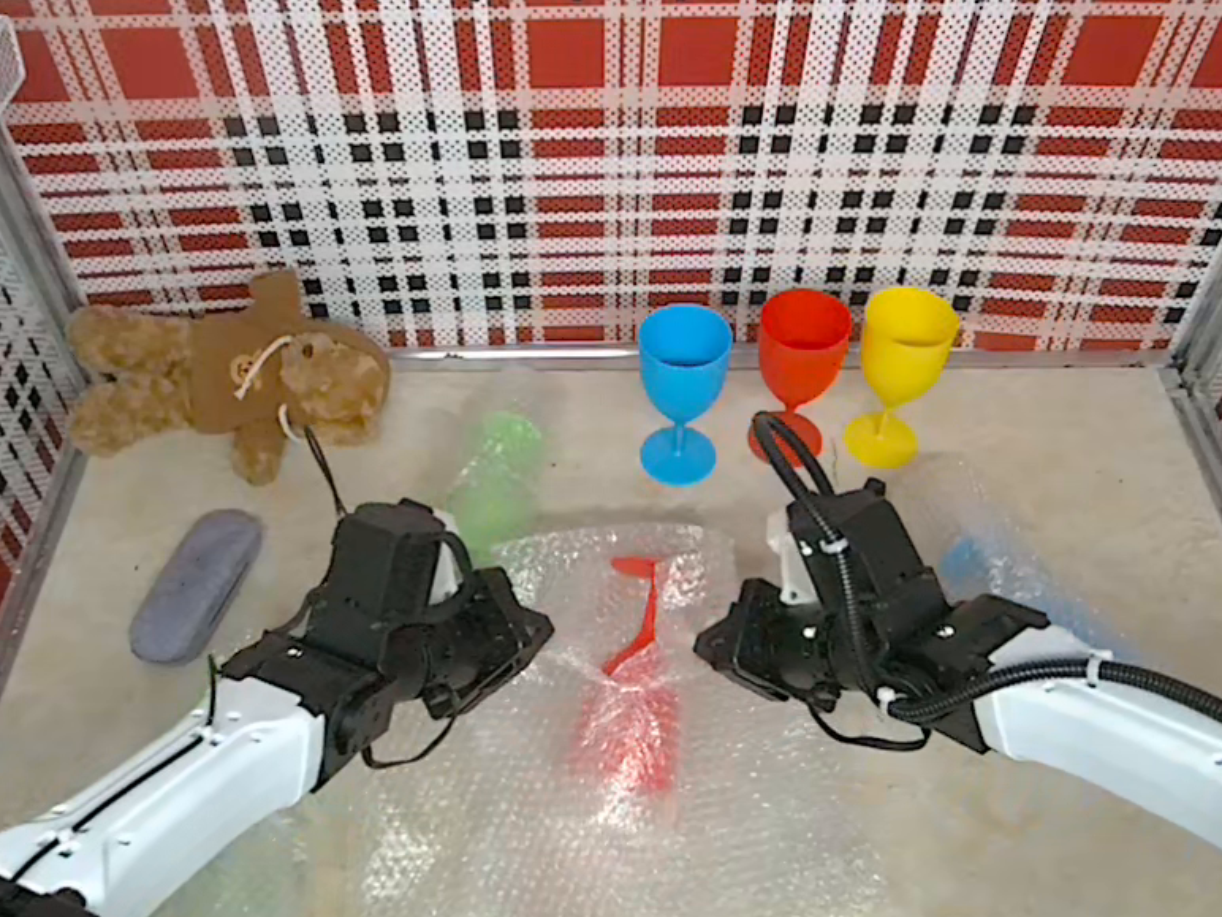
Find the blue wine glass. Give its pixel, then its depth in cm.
(678, 455), 114.6 cm
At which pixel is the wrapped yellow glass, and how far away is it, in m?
(901, 366), 1.053 m
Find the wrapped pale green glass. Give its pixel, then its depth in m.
(249, 916), 0.787 m
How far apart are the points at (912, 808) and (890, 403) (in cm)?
38.7
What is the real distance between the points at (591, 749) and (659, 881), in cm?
12.6
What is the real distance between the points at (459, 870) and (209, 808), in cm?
35.5
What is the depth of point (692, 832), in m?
0.890
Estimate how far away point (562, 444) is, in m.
1.162
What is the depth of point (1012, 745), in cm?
61.6
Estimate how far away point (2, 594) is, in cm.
111.5
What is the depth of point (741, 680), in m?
0.790
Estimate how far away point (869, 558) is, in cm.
68.0
